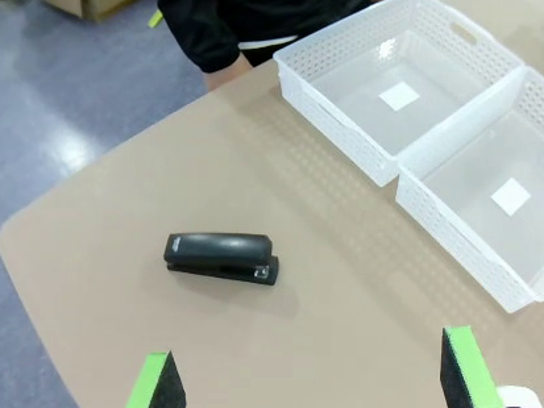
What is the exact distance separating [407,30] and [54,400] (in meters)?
1.373

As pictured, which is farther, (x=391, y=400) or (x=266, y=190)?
(x=266, y=190)

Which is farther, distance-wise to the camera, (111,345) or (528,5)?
(528,5)

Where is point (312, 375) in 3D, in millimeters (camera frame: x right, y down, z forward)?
(41, 172, 457)

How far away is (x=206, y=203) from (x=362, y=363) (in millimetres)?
256

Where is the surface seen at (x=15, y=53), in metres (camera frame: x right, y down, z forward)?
(-1.315, -0.781, 2.131)

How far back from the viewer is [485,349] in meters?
0.466

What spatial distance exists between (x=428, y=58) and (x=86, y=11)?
1995 millimetres

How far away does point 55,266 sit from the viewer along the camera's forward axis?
51.9cm

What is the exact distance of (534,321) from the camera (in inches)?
18.90

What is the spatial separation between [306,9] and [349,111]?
0.741 feet

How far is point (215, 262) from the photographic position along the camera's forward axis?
476 millimetres

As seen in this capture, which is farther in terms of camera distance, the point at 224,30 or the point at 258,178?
the point at 224,30

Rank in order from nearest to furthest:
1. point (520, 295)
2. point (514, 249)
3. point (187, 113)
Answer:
point (520, 295)
point (514, 249)
point (187, 113)

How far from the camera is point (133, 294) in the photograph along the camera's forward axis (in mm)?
502

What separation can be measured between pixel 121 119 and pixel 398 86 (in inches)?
56.55

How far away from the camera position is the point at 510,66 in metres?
0.610

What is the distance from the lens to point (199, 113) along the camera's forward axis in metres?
0.635

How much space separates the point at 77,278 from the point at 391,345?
1.166ft

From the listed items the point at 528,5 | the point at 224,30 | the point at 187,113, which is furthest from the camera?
the point at 528,5

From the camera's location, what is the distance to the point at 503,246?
528mm

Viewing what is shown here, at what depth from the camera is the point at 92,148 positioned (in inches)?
70.25

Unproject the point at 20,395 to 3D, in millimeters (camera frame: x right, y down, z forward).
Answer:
(-798, 601, 1285)
